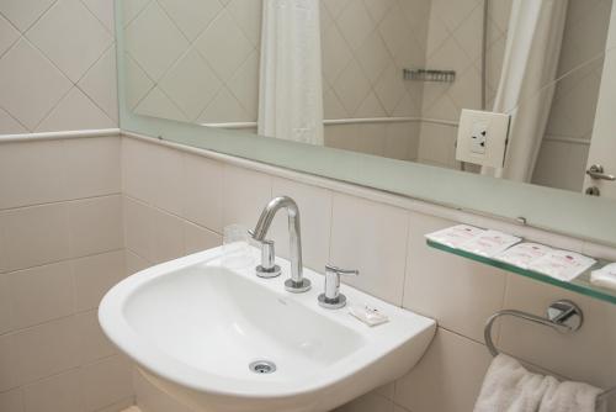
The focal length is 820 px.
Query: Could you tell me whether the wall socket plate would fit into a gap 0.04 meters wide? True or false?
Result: false
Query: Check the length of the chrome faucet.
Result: Approximately 0.20 meters.
